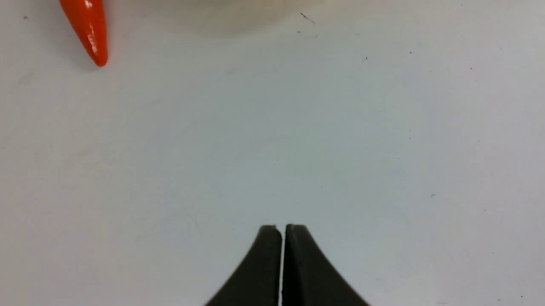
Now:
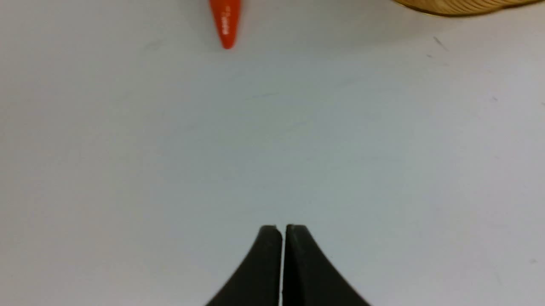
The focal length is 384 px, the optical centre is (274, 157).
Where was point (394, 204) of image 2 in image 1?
[303, 180]
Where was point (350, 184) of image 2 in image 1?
[257, 171]
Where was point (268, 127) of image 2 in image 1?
[164, 135]
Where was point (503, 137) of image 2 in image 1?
[386, 94]
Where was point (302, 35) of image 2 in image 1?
[175, 37]
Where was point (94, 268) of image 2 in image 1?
out of view
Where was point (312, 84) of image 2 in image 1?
[197, 83]
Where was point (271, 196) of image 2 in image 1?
[184, 202]
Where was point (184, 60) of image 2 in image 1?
[62, 87]
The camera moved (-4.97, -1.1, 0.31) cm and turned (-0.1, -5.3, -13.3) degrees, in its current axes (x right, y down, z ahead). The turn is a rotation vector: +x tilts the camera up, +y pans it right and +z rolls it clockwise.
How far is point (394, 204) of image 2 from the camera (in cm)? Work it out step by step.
Same point in image 1: (303, 180)
Lens distortion: small
With the camera's turn undone = (303, 180) rotated by (0.1, 5.3, 13.3) degrees = (333, 190)
Parallax in x = 333 − 394 = -61 px
Pixels from centre = 333 − 274 = 59 px
Depth = (focal length × move right − pixels from centre × move ahead) ÷ parallax = (384 × (-4.97) − 59 × 0.31) ÷ (-61) = (-1908.48 − 18.29) ÷ (-61) = -1926.77 ÷ (-61) = 31.6 cm
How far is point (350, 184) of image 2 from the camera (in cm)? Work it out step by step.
Same point in image 1: (257, 171)
Lens distortion: small
With the camera's turn undone = (257, 171) rotated by (0.1, 5.3, 13.3) degrees = (290, 170)
Parallax in x = 290 − 350 = -60 px
Pixels from centre = 290 − 274 = 16 px
Depth = (focal length × move right − pixels from centre × move ahead) ÷ parallax = (384 × (-4.97) − 16 × 0.31) ÷ (-60) = (-1908.48 − 4.96) ÷ (-60) = -1913.44 ÷ (-60) = 31.9 cm
